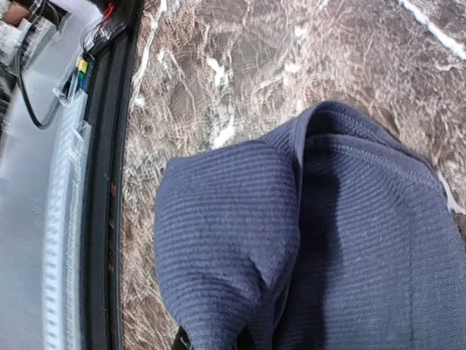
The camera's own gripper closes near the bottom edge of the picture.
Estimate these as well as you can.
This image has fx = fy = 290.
The move that takes the tool tip to the dark navy-blue ribbed cloth underwear, in its own frame, is 3.7 cm to the right, 3.2 cm up and 2.4 cm forward.
